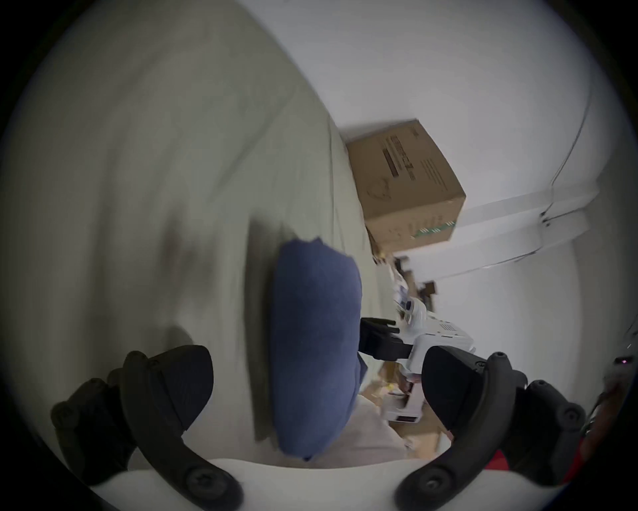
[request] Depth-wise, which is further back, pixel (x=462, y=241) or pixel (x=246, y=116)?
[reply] pixel (x=462, y=241)
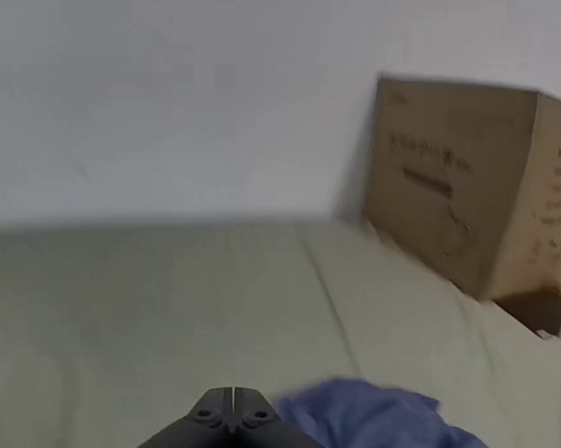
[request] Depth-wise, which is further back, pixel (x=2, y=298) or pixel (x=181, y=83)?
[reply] pixel (x=181, y=83)
